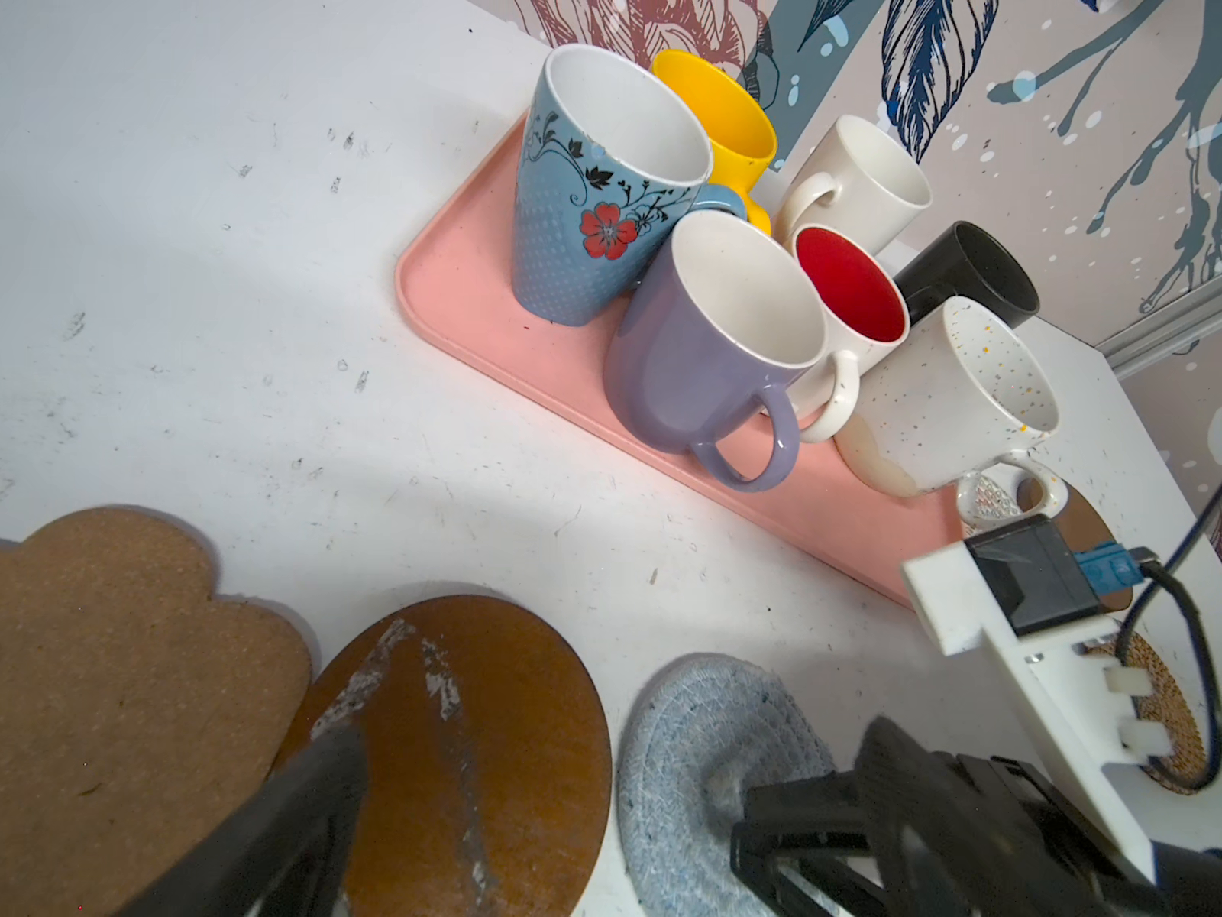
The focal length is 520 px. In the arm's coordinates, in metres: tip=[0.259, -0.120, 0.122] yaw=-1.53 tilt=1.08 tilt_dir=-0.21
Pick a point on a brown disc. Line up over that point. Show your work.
Brown disc: pixel (482, 755)
Spot straight below the gripper: (474, 769)
Gap right in the image ≈ 0.002 m
Gap up in the image ≈ 0.004 m
Image right, in the arm's axes = (cos(yaw), sin(yaw)) = (cos(-1.53), sin(-1.53)) = (0.041, -0.999)
Image up, in the arm's axes = (-sin(yaw), cos(yaw)) = (0.999, 0.041)
Move = gap right × image right + gap up × image up = 0.002 × (0.041, -0.999) + 0.004 × (0.999, 0.041) = (0.004, -0.002) m
Goal = tip + move = (0.259, -0.120) + (0.004, -0.002) = (0.263, -0.122) m
Length of the move = √(0.004² + (-0.002)²) = 0.004 m
Lined up to begin with (within 0.02 m)? 0.004 < 0.02, so yes
